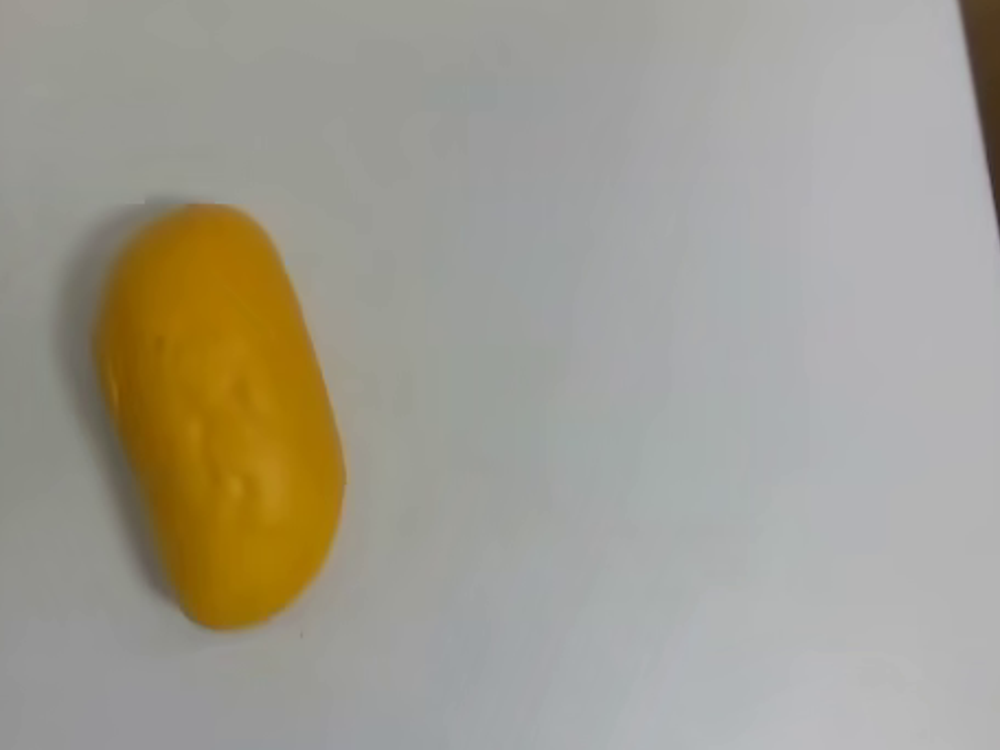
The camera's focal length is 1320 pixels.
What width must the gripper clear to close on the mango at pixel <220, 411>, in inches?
2.3 inches.
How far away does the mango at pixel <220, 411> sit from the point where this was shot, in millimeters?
352 millimeters.
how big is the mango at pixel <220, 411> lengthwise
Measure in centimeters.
11.4 centimeters.
